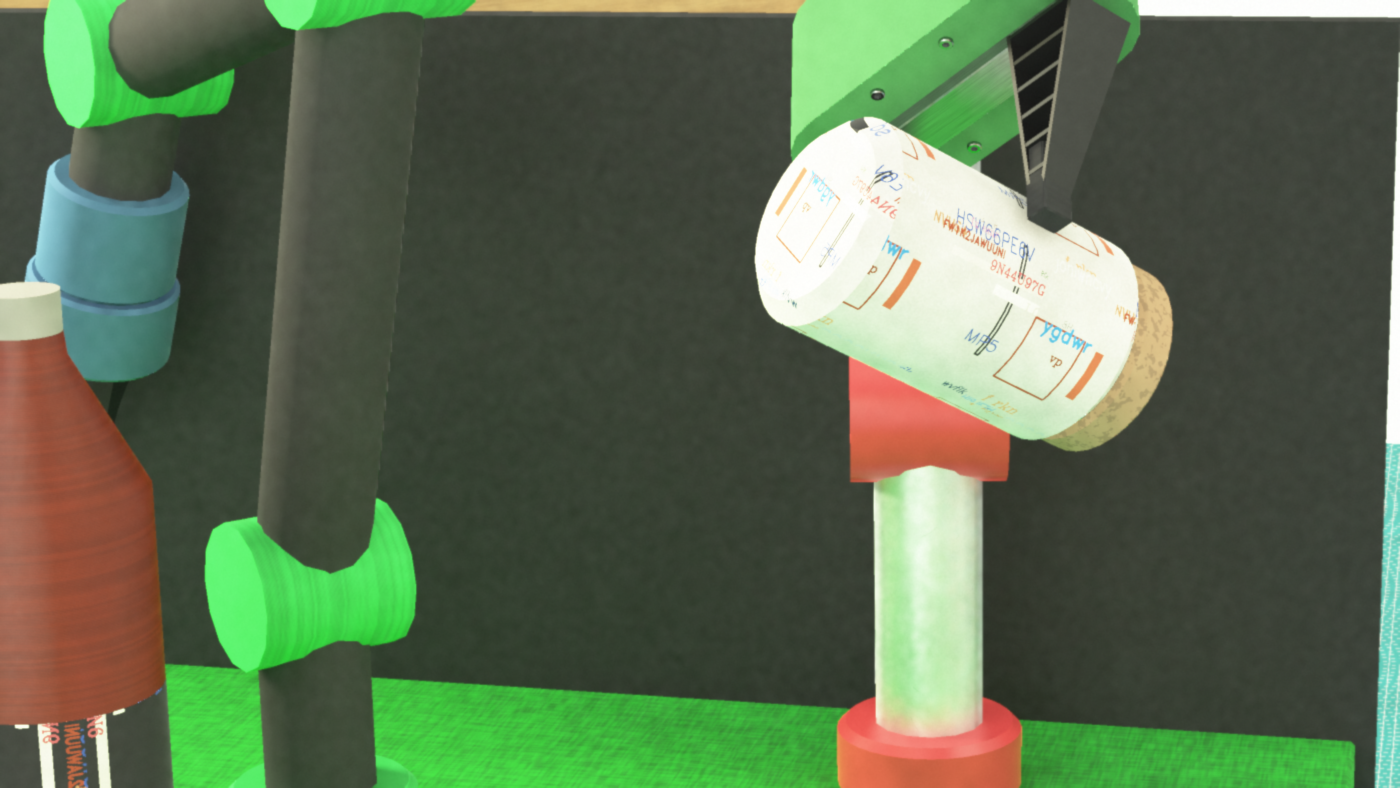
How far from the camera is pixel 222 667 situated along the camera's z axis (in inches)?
64.52

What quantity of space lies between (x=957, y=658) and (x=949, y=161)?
530mm

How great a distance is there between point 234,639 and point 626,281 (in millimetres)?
306

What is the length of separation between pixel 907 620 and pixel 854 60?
1.521ft

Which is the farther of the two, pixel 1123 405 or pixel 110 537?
pixel 110 537

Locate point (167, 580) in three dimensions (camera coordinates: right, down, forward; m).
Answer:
(-0.293, 0.103, 1.634)

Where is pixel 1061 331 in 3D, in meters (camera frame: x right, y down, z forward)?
(0.112, -0.019, 0.919)

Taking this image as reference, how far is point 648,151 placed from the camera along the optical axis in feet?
4.943

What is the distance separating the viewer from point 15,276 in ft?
5.293

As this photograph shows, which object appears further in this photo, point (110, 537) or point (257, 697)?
point (257, 697)

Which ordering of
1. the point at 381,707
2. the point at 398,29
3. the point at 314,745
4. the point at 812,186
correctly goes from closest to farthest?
the point at 812,186
the point at 398,29
the point at 314,745
the point at 381,707

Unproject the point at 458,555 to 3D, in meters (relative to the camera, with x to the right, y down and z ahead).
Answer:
(-0.129, 0.086, 1.587)

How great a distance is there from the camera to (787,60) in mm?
1477

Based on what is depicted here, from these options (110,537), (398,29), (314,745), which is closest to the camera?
(110,537)

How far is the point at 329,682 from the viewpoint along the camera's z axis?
133.4 cm

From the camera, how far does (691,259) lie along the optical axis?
1515 millimetres

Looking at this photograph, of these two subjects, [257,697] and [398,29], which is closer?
[398,29]

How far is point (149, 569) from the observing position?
1.127 metres

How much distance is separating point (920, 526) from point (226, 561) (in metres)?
0.320

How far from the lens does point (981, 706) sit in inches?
56.08

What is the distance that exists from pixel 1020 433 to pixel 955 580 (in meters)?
0.448

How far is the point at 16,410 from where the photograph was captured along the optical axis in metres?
1.096

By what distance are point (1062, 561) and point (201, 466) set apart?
0.470 meters
